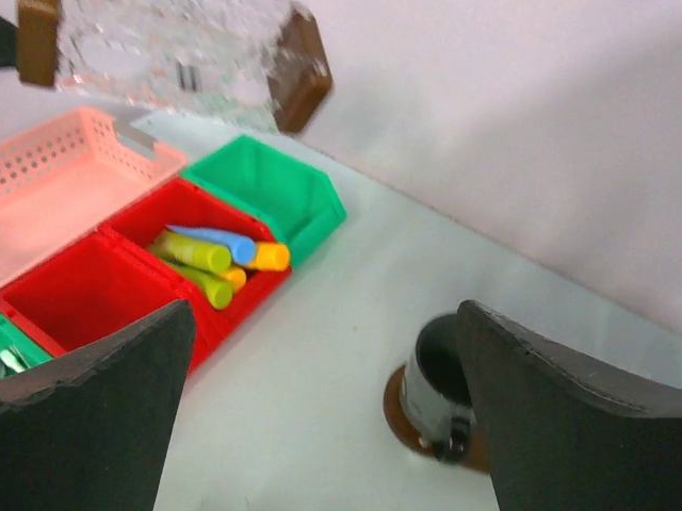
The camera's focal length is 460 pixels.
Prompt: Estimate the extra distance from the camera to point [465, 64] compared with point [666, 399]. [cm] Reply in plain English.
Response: 48.5 centimetres behind.

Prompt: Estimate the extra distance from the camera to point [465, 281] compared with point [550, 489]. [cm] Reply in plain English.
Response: 50.6 centimetres behind.

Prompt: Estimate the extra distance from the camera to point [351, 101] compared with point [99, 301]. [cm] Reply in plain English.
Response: 17.4 centimetres behind.

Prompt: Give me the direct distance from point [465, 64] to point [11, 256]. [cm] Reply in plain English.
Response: Best guess: 59.7 centimetres.

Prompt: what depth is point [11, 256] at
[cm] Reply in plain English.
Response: I'd say 53.7 centimetres.

